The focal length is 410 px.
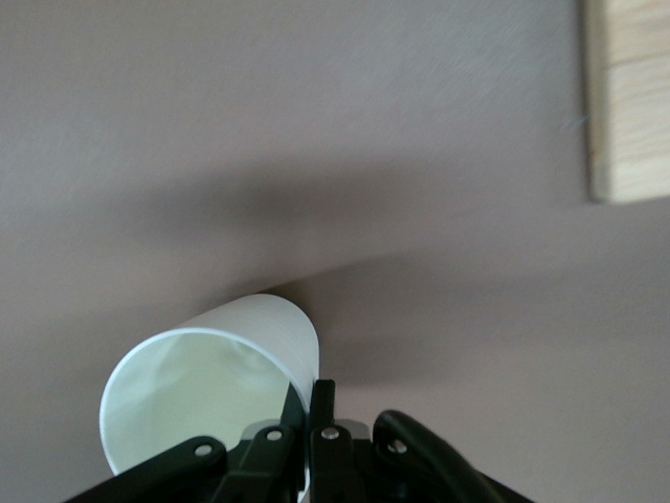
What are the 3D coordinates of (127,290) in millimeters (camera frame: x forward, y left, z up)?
(215, 112, -20)

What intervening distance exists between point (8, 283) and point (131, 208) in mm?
87

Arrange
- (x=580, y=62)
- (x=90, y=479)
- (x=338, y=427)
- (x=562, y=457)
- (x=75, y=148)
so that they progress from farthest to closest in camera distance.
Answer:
1. (x=90, y=479)
2. (x=562, y=457)
3. (x=75, y=148)
4. (x=580, y=62)
5. (x=338, y=427)

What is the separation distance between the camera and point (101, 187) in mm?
200

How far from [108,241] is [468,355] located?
0.20 m

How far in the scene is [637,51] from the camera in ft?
0.51

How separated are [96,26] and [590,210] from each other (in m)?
0.24

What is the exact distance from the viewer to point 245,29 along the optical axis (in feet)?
0.57

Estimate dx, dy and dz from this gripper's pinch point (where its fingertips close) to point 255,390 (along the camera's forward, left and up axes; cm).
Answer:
(4.0, 3.0, -0.9)

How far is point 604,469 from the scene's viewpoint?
22.7cm

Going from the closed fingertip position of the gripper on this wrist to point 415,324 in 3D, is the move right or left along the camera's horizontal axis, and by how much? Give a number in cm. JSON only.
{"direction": "right", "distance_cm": 5.1}

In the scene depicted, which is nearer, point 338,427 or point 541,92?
point 338,427

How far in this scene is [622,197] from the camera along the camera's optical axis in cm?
17.2

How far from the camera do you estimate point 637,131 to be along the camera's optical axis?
164 millimetres

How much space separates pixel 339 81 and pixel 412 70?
3.2cm

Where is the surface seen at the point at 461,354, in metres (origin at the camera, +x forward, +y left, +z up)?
(0.212, -0.065, -0.053)

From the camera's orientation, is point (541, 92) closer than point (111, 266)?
Yes

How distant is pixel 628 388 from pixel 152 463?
22.9 centimetres

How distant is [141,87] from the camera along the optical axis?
18.5cm

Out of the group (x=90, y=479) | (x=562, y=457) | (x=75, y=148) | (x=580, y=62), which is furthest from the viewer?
(x=90, y=479)

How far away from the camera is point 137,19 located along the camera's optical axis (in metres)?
0.18

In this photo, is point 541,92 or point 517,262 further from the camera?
point 517,262

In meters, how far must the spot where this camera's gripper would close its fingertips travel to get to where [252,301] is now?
0.05

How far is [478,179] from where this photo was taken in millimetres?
186

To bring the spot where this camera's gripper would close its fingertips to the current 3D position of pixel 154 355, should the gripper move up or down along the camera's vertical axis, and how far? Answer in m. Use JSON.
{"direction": "up", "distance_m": 0.020}

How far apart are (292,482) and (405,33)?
173mm

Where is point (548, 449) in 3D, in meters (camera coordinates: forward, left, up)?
(0.225, -0.118, -0.110)
